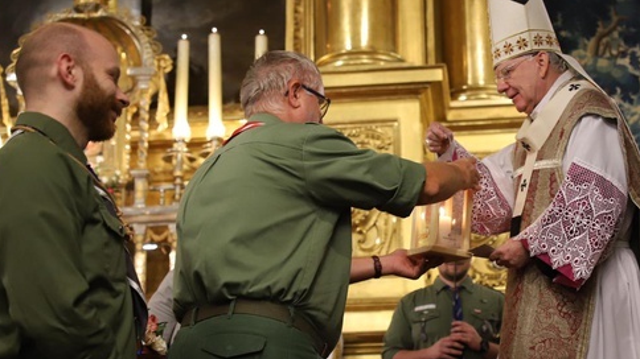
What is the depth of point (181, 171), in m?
6.027
